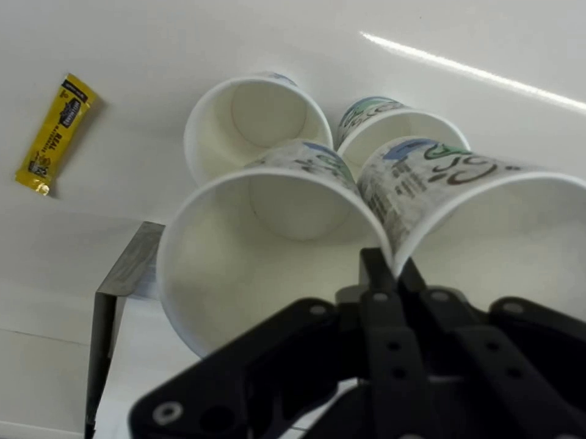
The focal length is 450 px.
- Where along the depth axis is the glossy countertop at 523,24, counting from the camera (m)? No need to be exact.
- About 0.34 meters.
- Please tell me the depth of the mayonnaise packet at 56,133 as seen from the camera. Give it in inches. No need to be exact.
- Somewhere near 14 inches.
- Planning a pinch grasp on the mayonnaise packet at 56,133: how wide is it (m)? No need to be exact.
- About 0.03 meters, judging by the image.
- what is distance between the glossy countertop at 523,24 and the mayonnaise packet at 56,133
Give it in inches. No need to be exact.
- 15 inches
